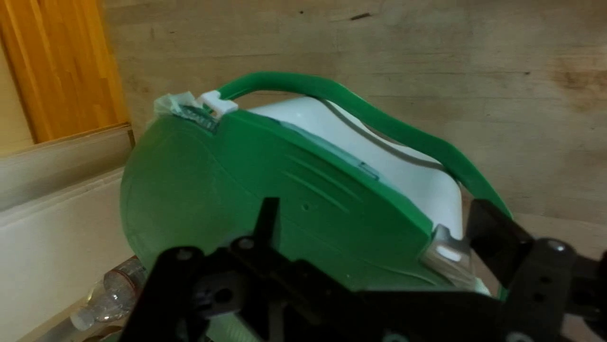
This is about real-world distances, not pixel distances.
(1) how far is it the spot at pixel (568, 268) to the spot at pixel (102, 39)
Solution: About 216.2 cm
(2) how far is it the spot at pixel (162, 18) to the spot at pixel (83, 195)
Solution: About 156.2 cm
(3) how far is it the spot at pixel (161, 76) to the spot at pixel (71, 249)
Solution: About 159.4 cm
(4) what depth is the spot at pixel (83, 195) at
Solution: About 169.8 cm
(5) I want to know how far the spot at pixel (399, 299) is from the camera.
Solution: About 9.2 cm
